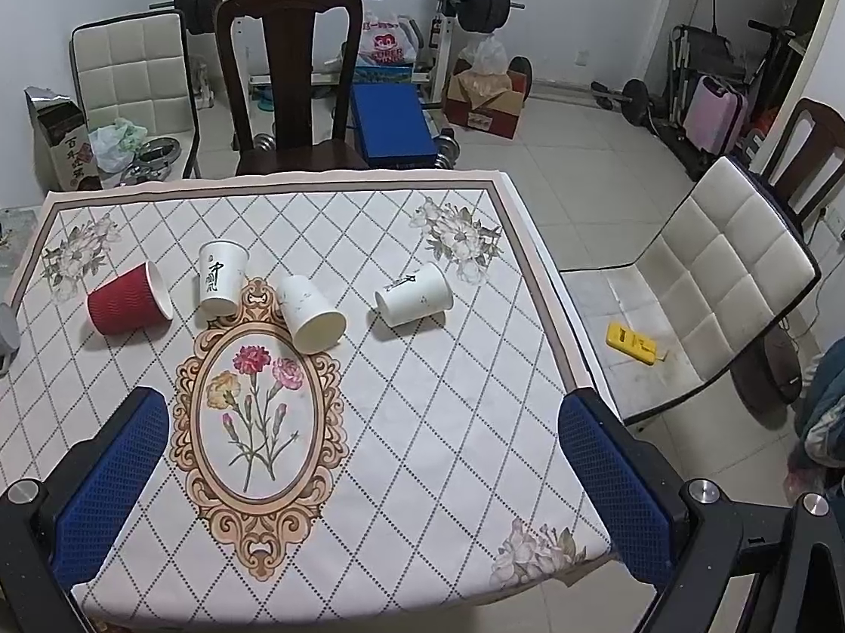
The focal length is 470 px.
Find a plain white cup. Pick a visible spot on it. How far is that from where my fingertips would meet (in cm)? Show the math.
Where the fingertips would meet: at (366, 385), depth ≈ 12.9 cm
Plain white cup: at (314, 322), depth ≈ 56.0 cm
Ahead = object depth − fingertip depth = 56.0 − 12.9 = 43.1 cm
Right of the fingertips ≈ -5.9 cm
Down from the fingertips ≈ 4.2 cm
Total distance = √(ahead² + right² + down²) = √(43.1² + (-5.9)² + 4.2²) = 43.7 cm
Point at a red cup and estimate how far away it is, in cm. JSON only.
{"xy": [134, 302], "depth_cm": 55.2}
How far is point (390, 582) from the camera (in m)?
0.408
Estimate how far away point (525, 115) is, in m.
2.487
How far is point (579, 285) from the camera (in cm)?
109.3
